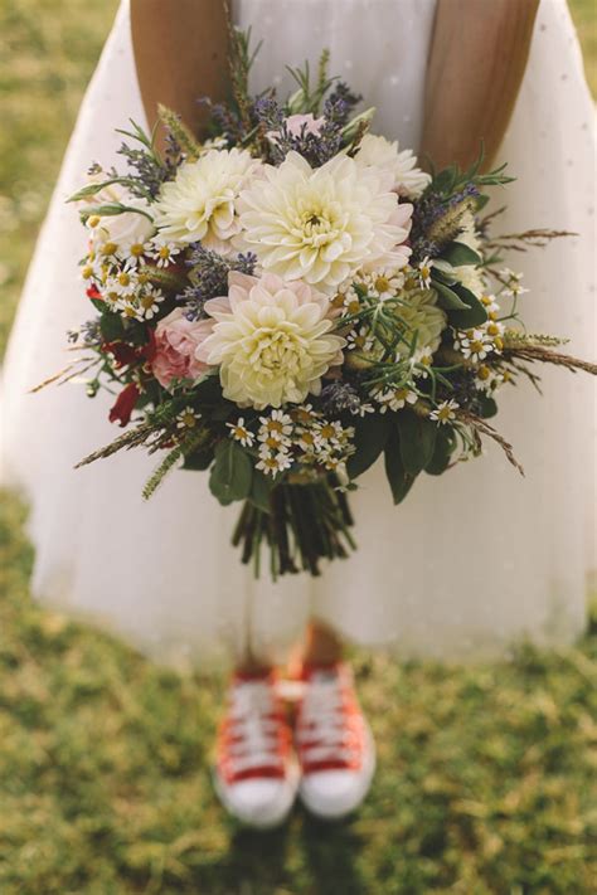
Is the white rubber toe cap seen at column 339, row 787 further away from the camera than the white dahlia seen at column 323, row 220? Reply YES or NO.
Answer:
YES
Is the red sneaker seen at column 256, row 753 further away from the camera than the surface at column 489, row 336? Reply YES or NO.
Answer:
YES
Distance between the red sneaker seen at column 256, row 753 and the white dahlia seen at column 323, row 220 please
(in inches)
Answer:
approx. 25.5 inches
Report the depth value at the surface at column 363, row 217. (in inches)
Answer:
approx. 37.4 inches
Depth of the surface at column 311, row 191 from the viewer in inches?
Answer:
approx. 37.5 inches
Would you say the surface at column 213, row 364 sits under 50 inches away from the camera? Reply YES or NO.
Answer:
YES
